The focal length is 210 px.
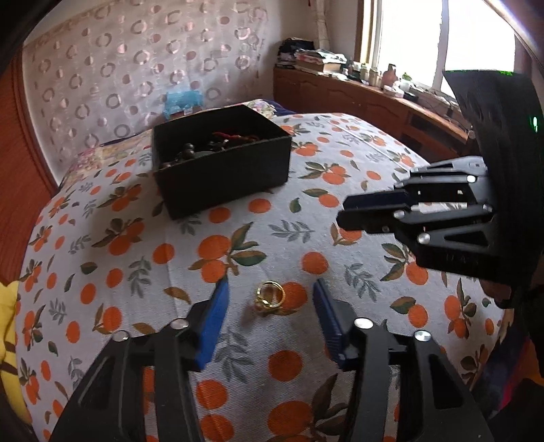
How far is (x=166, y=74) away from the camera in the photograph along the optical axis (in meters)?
1.29

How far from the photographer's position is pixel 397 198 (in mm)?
132

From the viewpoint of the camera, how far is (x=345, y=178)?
23.6 cm

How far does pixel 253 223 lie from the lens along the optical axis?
18.4 centimetres

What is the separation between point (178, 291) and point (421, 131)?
4.459 feet

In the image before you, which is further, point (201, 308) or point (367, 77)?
point (367, 77)

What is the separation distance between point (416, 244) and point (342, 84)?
1618 mm

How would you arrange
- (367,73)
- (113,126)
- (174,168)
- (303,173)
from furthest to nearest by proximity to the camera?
(113,126) → (367,73) → (303,173) → (174,168)

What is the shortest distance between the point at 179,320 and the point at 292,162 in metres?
0.23

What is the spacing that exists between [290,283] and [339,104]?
1.62 m

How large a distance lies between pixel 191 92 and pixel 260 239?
2.00m

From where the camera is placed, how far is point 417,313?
129 millimetres

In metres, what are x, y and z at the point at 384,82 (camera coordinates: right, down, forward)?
(0.825, -1.086, 1.067)

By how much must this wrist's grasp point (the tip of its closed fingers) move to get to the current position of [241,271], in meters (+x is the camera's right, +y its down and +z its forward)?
(-0.022, -0.005, 0.023)

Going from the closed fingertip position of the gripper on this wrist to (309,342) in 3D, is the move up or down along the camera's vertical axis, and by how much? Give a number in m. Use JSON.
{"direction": "down", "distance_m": 0.037}

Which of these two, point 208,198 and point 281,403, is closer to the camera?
point 281,403

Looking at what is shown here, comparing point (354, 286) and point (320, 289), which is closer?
point (320, 289)

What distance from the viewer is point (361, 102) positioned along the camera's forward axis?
1150 millimetres

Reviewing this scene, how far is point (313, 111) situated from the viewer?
158.3 cm

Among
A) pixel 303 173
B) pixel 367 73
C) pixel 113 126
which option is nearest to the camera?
pixel 303 173

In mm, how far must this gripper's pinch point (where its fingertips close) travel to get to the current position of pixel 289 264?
32

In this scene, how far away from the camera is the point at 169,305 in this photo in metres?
0.13

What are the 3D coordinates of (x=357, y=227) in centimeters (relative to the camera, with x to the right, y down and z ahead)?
(6.2, -0.3, 14.2)

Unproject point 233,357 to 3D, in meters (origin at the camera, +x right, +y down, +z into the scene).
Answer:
(-0.024, 0.079, 0.112)

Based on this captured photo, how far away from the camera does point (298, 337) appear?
123 millimetres

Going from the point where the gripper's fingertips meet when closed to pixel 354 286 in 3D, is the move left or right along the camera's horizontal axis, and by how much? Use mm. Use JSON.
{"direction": "right", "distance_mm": 64}

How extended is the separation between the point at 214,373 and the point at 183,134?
10.22 inches
